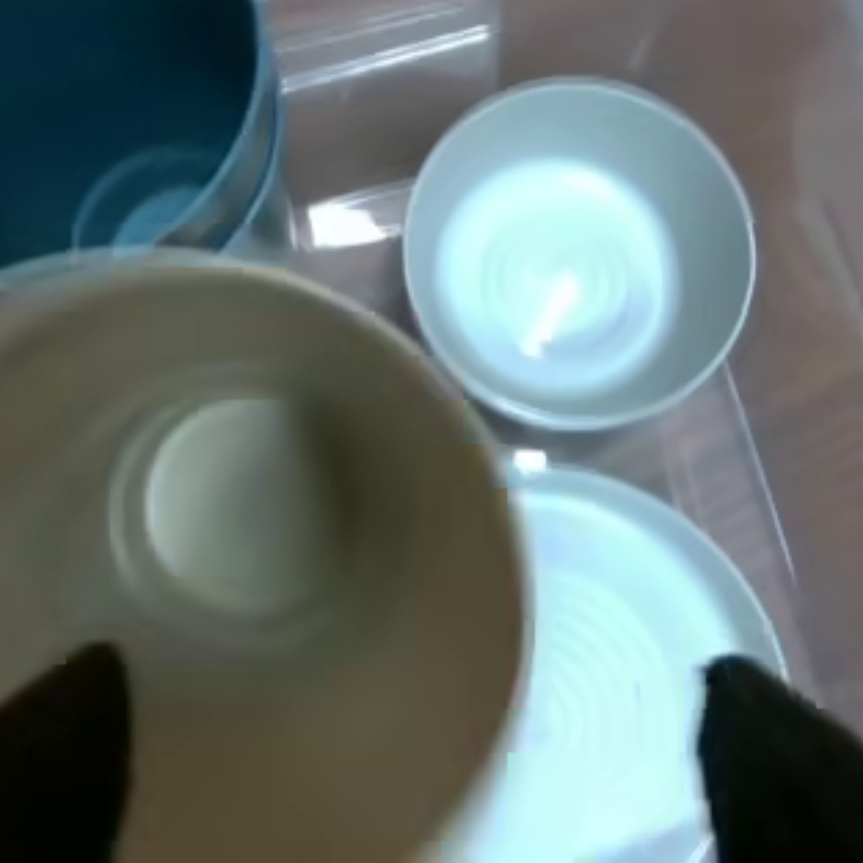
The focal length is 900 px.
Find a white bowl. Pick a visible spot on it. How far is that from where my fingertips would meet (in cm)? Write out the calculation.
Where the fingertips would meet: at (413, 686), depth ≈ 9.5 cm
White bowl: at (580, 255), depth ≈ 34.7 cm
Ahead = object depth - fingertip depth = 34.7 - 9.5 = 25.2 cm
Right of the fingertips ≈ 6.2 cm
Down from the fingertips ≈ -7.8 cm
Straight-line distance = sqrt(ahead^2 + right^2 + down^2) = sqrt(25.2^2 + 6.2^2 + (-7.8)^2) = 27.1 cm
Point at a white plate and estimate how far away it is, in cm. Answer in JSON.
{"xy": [657, 630], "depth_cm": 33.7}
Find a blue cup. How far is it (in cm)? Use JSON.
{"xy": [23, 75], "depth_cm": 22.0}
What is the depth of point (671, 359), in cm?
32.6
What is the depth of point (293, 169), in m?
0.34
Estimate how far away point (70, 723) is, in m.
0.08
